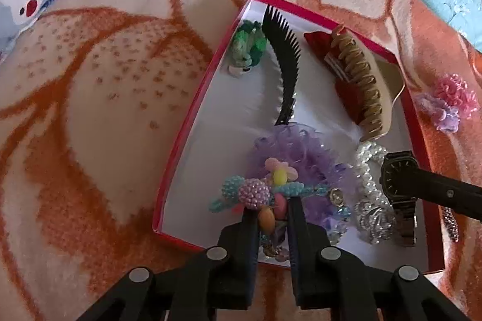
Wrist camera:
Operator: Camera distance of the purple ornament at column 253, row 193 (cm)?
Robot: About 10.9 cm.
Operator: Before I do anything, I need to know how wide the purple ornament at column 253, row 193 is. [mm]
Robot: Just about 14 mm.
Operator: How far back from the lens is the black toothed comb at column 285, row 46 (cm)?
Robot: Estimated at 21.9 cm.
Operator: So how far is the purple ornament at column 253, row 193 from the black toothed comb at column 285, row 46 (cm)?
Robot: approx 15.5 cm
